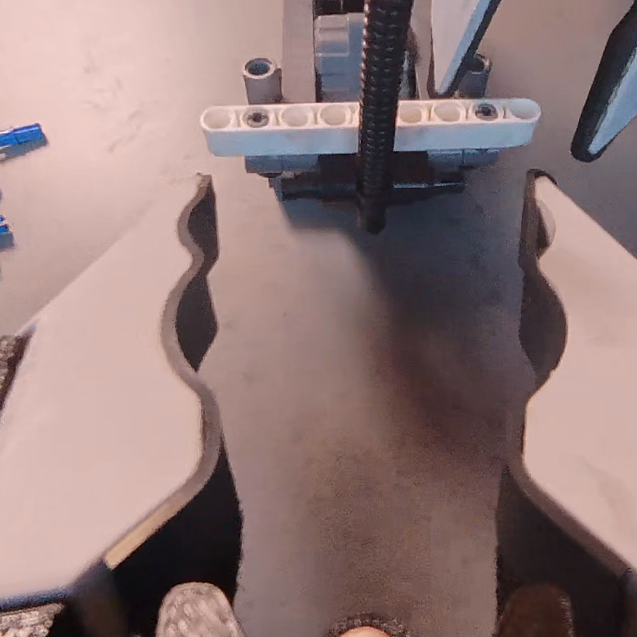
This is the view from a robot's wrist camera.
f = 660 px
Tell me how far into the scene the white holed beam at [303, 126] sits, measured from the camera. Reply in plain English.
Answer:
Somewhere near 133 millimetres.
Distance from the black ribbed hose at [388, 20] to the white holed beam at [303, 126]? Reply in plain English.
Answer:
It comes to 35 millimetres.
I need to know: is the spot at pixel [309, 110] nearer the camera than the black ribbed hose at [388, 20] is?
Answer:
Nope.
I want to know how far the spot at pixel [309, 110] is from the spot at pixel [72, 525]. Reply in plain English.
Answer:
~92 millimetres
